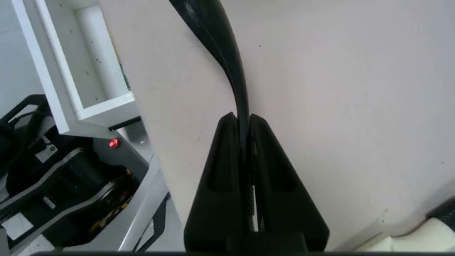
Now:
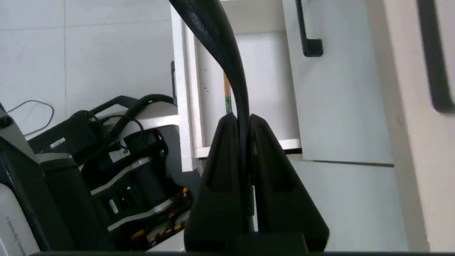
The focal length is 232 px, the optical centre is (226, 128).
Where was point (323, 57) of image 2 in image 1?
out of view
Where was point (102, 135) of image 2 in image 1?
[18, 138]
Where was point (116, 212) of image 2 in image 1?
[54, 207]
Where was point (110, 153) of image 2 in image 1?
[37, 155]
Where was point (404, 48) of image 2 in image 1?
out of view
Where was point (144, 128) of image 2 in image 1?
hidden
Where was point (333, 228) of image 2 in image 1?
[177, 132]
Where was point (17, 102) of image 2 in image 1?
out of view
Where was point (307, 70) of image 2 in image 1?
out of view
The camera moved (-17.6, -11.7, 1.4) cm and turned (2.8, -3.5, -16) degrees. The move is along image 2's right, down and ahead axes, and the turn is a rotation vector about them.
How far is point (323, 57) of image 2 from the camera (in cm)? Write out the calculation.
In image 1: out of view, so can't triangulate
Depth by eye ≈ 26.7 cm
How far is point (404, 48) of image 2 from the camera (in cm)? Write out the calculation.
In image 1: out of view, so can't triangulate
Depth by eye ≈ 13.9 cm
